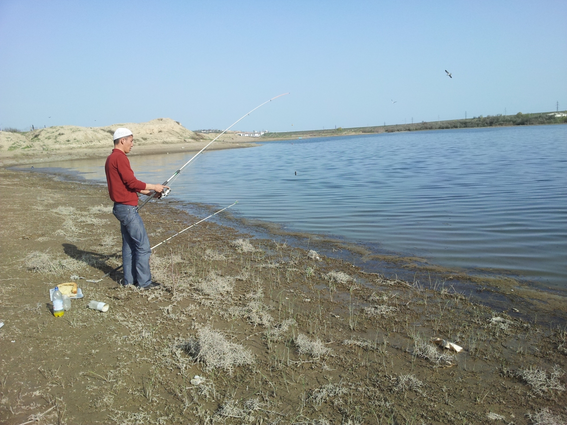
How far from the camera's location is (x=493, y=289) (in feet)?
19.7

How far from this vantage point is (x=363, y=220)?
1085cm

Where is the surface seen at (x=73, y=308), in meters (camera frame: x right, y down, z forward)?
(-2.62, 1.20, 5.05)

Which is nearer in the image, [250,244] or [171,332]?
[171,332]

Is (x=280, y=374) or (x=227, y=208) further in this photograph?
(x=227, y=208)

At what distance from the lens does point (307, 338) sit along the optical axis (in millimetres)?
4371

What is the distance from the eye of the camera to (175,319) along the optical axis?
4812 millimetres

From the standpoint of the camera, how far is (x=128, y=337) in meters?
4.36

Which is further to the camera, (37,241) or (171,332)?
(37,241)

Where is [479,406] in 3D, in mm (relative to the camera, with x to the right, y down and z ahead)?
(1652, 1637, 3418)

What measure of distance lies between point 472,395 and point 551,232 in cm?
695

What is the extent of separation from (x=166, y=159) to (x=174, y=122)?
31046 mm

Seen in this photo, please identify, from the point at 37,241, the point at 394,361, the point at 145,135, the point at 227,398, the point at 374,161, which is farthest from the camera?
the point at 145,135

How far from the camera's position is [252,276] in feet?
21.1

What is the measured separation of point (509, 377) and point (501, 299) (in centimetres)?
205

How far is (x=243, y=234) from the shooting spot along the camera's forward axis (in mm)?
9617

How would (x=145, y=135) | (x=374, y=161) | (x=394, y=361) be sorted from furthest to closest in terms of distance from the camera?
(x=145, y=135), (x=374, y=161), (x=394, y=361)

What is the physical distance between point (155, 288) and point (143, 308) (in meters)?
0.58

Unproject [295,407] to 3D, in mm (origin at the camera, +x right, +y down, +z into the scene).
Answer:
(101, 1621, 3361)

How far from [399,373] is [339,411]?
2.71 ft

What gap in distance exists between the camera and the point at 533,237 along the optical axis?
8664 millimetres

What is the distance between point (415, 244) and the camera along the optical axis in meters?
8.45

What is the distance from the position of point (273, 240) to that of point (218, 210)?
4.61 m
